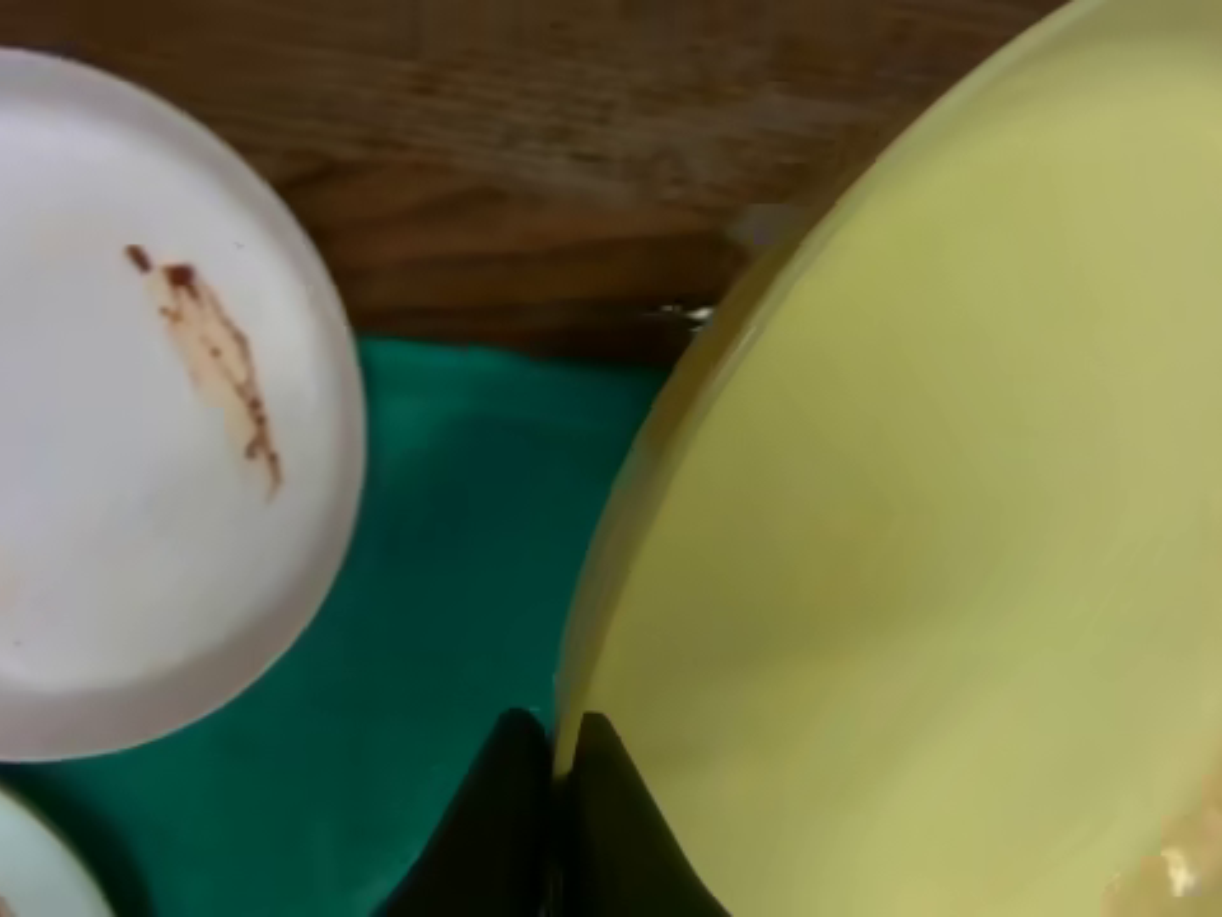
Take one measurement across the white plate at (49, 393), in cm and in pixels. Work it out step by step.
Physical size: about 18.8 cm
Edge pixels: (49, 59), (49, 757)
Size in the image = 757 - 59 = 698 px
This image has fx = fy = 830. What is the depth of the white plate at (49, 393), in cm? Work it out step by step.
Distance = focal length * physical size / size in the image = 830 * 18.8 / 698 = 22.4 cm
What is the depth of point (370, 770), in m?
0.255
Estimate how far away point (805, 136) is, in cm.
26.1
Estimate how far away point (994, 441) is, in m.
0.096
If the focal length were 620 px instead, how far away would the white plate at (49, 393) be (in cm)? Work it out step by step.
Distance = focal length * physical size / size in the image = 620 * 18.8 / 698 = 16.7 cm
